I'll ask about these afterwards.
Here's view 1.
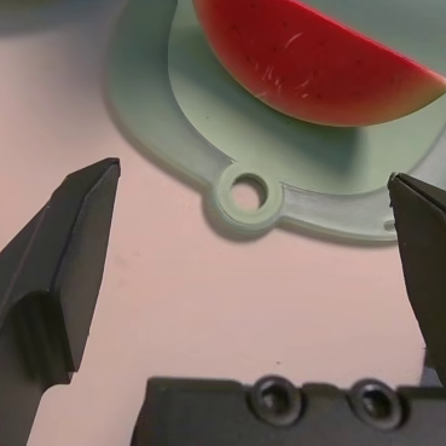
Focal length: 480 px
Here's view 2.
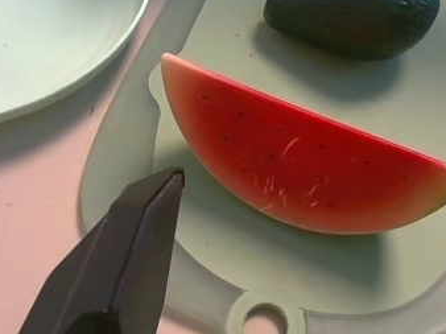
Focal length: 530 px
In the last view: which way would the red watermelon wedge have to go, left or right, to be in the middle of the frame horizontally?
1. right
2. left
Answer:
2
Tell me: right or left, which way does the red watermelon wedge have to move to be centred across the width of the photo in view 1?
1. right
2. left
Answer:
2
